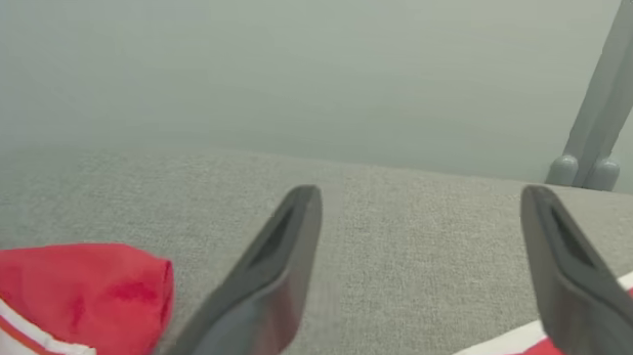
How much distance separates the camera from the point at [135, 295]? 24.2 centimetres
What's the distance between the point at [98, 19] and the point at [206, 35]? 12.7 centimetres
I want to know how far the point at [98, 19] is from the camera. 65.2 centimetres
Is it the point at [442, 33] or the point at [81, 265] that's closer to the camera? The point at [81, 265]
